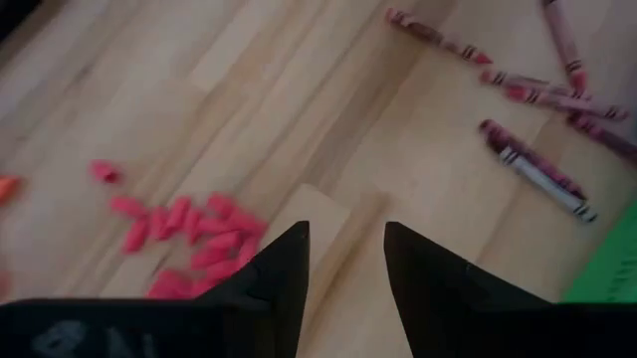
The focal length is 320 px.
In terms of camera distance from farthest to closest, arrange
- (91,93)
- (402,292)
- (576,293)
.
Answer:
1. (91,93)
2. (576,293)
3. (402,292)

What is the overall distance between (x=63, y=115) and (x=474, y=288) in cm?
28.9

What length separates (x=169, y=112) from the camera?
239 millimetres

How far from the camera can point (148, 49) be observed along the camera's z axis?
9.80 inches

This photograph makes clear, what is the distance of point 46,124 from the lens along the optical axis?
234 millimetres

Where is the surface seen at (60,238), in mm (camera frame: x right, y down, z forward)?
(-179, 38, 219)

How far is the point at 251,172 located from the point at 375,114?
10.2cm

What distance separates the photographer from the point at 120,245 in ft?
0.717

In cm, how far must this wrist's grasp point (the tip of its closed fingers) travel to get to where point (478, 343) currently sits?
5.7

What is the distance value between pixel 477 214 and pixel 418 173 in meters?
0.051

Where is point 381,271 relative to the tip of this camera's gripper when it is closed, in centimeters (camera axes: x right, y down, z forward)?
(3.2, 4.3, 11.2)

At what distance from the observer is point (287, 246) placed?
83mm

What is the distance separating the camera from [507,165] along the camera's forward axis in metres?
0.240

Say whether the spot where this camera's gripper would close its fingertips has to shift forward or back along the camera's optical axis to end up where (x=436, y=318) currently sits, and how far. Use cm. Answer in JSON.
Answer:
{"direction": "back", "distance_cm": 3.9}

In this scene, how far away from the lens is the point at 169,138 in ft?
0.772

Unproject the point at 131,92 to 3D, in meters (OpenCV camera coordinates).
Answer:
(-0.142, -0.067, 0.241)

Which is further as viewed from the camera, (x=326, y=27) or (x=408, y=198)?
(x=326, y=27)

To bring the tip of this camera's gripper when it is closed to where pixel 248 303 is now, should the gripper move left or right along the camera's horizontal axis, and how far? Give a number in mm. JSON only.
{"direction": "left", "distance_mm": 23}

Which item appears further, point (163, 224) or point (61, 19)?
point (61, 19)

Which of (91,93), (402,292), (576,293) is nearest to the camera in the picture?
(402,292)

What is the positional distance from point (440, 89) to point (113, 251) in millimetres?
265

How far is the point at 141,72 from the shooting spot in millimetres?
245

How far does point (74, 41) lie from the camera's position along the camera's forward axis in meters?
0.248

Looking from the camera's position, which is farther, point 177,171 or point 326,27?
point 326,27

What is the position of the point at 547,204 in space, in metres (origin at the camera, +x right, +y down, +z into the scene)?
(0.167, 0.016, 0.235)

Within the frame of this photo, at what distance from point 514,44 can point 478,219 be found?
149mm

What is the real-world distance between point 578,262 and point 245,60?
11.30 inches
